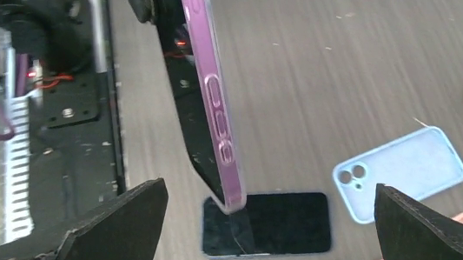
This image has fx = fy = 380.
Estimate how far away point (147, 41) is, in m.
0.517
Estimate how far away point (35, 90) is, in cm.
48.4
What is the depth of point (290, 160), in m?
0.459
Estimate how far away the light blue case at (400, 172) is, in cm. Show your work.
Actual span ≈ 15.3 cm
Edge pixels: (343, 198), (454, 149)
Span in the image = √((454 - 343)² + (198 - 149)²) = 121 px
Depth = focal length × actual span / span in the image = 380 × 15.3 / 121 = 48.0 cm
